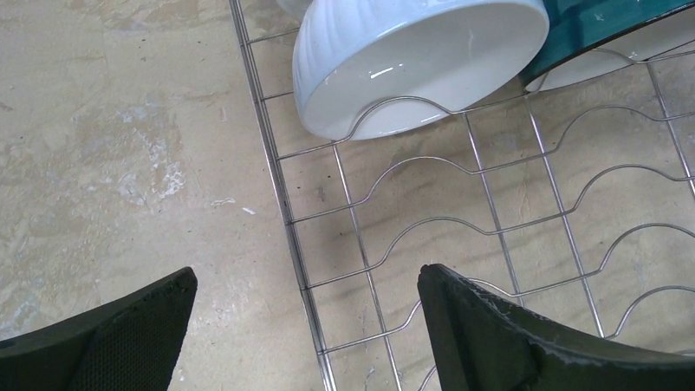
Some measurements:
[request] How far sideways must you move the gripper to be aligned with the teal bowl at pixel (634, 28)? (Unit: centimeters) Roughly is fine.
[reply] About 14 centimeters to the right.
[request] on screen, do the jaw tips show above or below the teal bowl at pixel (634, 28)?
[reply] The jaw tips appear below the teal bowl at pixel (634, 28) in the picture.
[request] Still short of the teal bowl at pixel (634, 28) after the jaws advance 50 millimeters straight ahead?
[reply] yes
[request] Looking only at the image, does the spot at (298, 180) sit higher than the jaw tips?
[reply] Yes.
